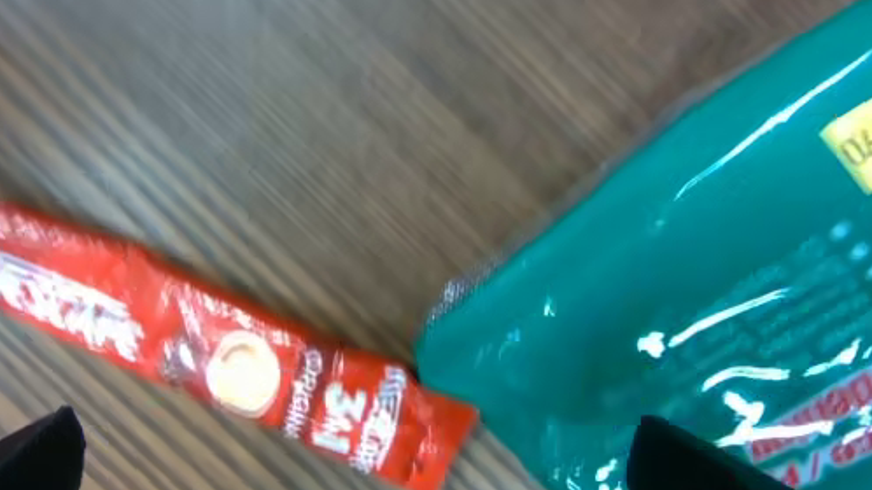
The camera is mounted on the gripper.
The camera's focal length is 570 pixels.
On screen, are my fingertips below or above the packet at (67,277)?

below

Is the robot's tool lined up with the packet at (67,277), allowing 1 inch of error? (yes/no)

no

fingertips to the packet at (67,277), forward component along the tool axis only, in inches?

roughly 1.9 inches

